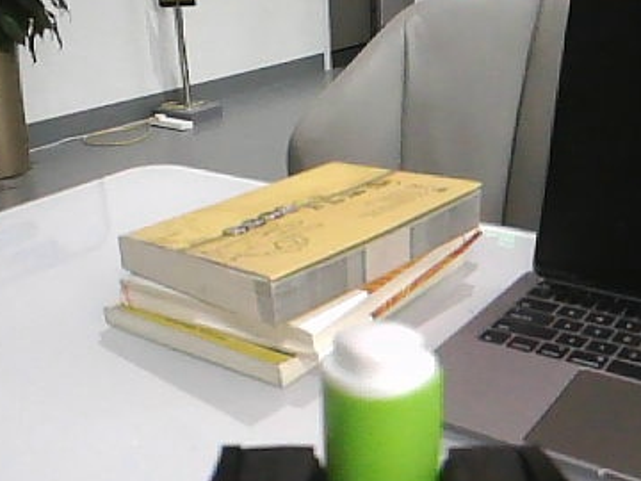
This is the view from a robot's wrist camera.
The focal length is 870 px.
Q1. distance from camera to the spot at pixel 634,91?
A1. 55.8 centimeters

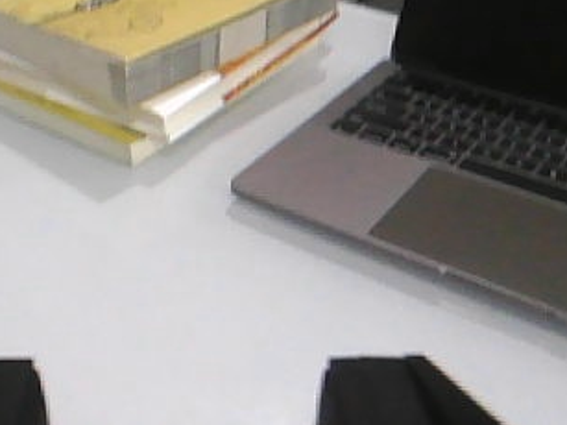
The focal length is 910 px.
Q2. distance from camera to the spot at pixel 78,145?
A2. 54.1 centimeters

